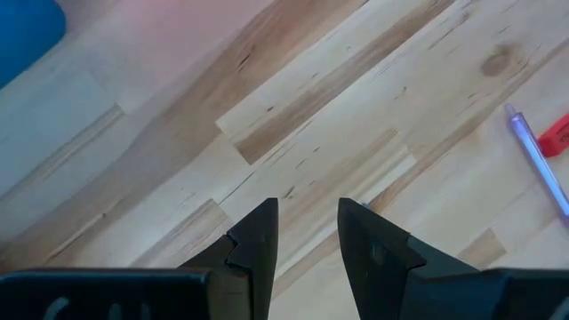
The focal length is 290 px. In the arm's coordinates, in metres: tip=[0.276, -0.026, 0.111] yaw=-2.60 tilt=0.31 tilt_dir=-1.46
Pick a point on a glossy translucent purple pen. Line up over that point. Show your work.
Glossy translucent purple pen: pixel (518, 124)
Spot straight below the gripper: (279, 176)
Error right in the picture ≈ 0.215 m
Error up in the picture ≈ 0.042 m
Picture right, in the arm's axes = (cos(yaw), sin(yaw)) = (cos(-2.60), sin(-2.60)) = (-0.857, -0.516)
Picture up, in the arm's axes = (-sin(yaw), cos(yaw)) = (0.516, -0.857)
Move = error right · picture right + error up · picture up = 0.215 · (-0.857, -0.516) + 0.042 · (0.516, -0.857) = (-0.163, -0.147) m
Goal = tip + move = (0.276, -0.026) + (-0.163, -0.147) = (0.113, -0.173) m
Length of the move = √((-0.163)² + (-0.147)²) = 0.219 m
Lined up already (within 0.02 m)? 0.219 ≥ 0.02, so no
